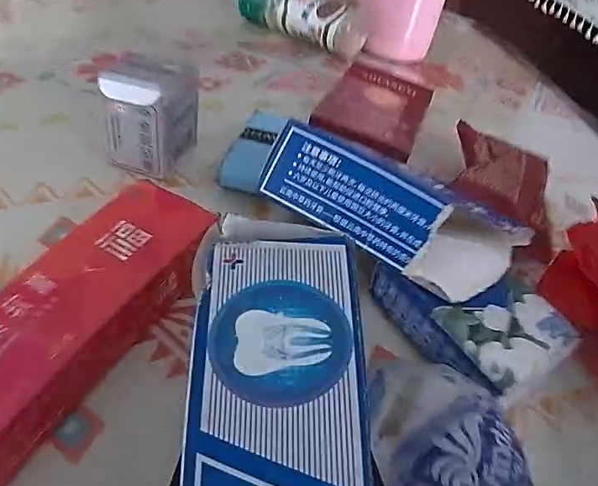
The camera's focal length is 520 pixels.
[request] Is the point at column 56, row 399 or is the point at column 208, row 367 the farther one from the camera?
[reply] The point at column 56, row 399
[request] camera to the point at column 2, row 435 longer than camera to the point at column 540, row 133?
[reply] No
[request] How far is the point at column 447, row 459 from the point at column 2, row 435, in cm?
[reply] Approx. 12.6 cm
